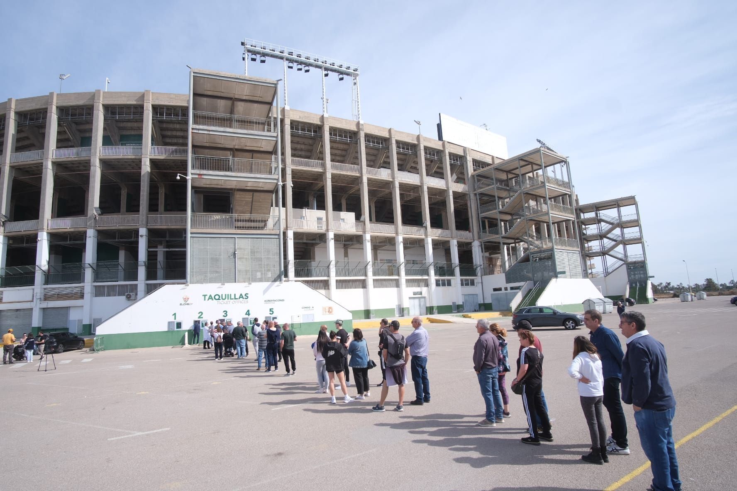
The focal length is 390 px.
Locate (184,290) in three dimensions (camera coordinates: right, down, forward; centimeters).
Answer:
(-1213, 299, 2595)

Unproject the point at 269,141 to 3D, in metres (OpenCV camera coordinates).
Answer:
(-8.09, -8.46, 32.06)

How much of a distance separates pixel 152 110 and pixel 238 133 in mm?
10790

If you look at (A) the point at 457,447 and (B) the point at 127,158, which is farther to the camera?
(B) the point at 127,158

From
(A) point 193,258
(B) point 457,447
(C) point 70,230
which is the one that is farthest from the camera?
(C) point 70,230

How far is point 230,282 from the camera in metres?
27.8

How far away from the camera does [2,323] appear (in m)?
32.3

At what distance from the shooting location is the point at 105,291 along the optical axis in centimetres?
3288

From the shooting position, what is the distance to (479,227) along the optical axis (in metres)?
48.4

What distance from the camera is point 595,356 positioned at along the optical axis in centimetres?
480

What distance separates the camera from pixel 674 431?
5.48m

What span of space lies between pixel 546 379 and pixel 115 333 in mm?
24705

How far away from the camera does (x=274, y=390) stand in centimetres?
986

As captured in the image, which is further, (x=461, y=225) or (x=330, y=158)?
(x=461, y=225)

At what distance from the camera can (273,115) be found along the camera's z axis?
35.0m

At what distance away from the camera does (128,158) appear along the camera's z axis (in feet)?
110

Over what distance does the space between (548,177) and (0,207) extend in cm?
5186

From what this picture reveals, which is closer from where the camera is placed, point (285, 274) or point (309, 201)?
point (285, 274)

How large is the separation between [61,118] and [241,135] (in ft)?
58.4

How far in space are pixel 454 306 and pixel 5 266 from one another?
43155 mm

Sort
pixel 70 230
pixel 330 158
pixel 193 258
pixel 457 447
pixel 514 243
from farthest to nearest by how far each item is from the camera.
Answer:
pixel 514 243 > pixel 330 158 > pixel 70 230 > pixel 193 258 > pixel 457 447

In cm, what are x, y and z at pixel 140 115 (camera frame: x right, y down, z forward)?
(-2068, -1178, 3578)

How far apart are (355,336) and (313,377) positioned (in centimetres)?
427
